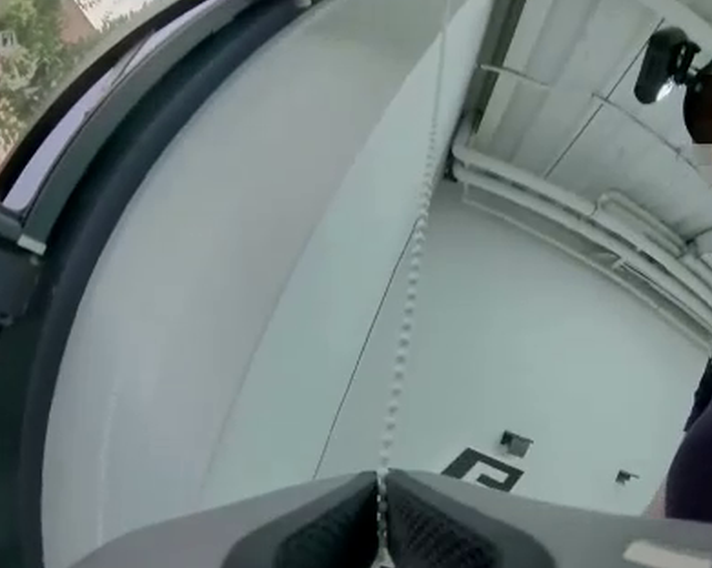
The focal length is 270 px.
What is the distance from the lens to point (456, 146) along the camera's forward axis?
1521 mm

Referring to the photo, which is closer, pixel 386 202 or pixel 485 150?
pixel 386 202

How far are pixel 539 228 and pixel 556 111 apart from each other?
31.03 inches

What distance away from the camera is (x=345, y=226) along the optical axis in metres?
0.287

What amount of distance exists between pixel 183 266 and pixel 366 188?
201mm

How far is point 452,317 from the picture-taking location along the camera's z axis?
1692 mm

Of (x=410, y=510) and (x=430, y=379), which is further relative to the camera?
(x=430, y=379)

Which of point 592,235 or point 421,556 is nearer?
point 421,556

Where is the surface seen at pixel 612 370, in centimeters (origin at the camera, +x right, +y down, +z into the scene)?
(188.8, 55.5, 147.0)

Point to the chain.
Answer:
(410, 301)

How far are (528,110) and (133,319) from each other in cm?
198.5

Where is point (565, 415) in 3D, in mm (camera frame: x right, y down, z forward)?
(1435, 852, 1426)

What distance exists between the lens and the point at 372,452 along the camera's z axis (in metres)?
1.411

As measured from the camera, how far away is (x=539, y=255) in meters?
1.765

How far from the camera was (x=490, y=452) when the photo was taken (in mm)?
1413

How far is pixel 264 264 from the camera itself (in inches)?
8.38

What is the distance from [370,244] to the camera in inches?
17.50

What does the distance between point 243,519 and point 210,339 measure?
0.164 m
